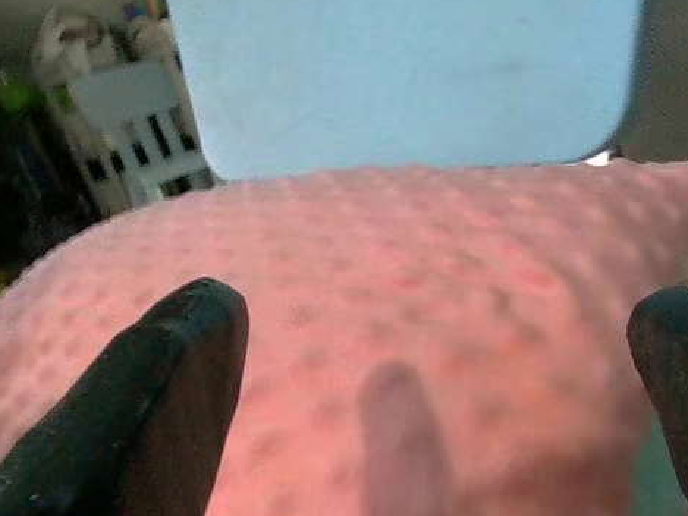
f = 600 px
Query: How far away does the point at (194, 342) sit from the point where this was shot?
Result: 82 mm.
Query: Identify the one closer to the camera: the point at (354, 280) or the pink pillow near (408, 346).
Result: The pink pillow near (408, 346).
Query: Less than 170 mm from the camera: is that where the point at (555, 19) is? Answer yes or no.
Result: No.
